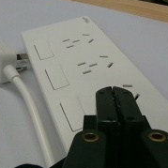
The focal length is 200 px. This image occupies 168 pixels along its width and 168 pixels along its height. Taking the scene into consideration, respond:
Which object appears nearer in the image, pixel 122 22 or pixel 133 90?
pixel 133 90

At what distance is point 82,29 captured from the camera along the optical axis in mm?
234

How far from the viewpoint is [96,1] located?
38.3cm

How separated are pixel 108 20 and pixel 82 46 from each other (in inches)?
4.22

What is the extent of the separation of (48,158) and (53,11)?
248 mm

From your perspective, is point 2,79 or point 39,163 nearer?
point 39,163

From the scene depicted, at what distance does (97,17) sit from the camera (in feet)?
0.998

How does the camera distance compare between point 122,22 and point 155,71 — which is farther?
point 122,22

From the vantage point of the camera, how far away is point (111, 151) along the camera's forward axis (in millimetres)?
77

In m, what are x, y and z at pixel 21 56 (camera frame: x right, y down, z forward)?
(-0.065, -0.028, 0.218)

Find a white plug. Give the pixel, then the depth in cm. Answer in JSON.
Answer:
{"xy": [0, 60], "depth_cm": 19.3}

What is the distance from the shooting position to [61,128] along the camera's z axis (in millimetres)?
143

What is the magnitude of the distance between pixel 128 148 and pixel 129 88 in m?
0.094

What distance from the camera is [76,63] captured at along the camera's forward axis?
192mm

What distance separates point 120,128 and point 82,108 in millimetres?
77

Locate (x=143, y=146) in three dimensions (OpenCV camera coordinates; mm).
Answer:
(20, 21, 66)

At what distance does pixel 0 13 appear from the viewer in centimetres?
33.2

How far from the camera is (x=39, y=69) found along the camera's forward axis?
0.190 m

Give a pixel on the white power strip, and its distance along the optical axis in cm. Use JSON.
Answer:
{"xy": [93, 72], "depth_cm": 18.1}
